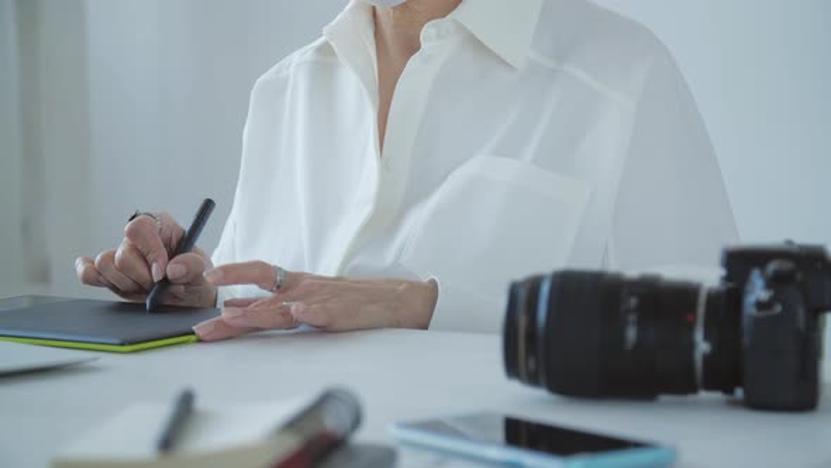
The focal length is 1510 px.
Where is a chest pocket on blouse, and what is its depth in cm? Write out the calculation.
Pixel: (496, 224)
Edges: (400, 257), (588, 195)
Span in the image = √((588 − 400)² + (257 − 195)²) = 198 px
Real span ≈ 17.5 cm
Distance = focal length × real span ÷ span in the image = 1510 × 17.5 ÷ 198 = 133.5 cm
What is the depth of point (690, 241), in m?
1.297
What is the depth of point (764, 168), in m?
1.731
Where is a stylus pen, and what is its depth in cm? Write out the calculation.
Pixel: (182, 250)
Edges: (148, 310), (210, 199)
Span in the image = √((210 − 148)² + (310 − 199)²) = 127 px
Real span ≈ 10.7 cm
Distance = focal length × real span ÷ span in the image = 1510 × 10.7 ÷ 127 = 127.2 cm
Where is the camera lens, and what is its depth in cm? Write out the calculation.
Pixel: (620, 336)
Edges: (504, 327), (733, 341)
Span in the image = √((733 − 504)² + (341 − 327)²) = 229 px
Real span ≈ 13.4 cm
Distance = focal length × real span ÷ span in the image = 1510 × 13.4 ÷ 229 = 88.4 cm
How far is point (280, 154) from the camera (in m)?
1.530
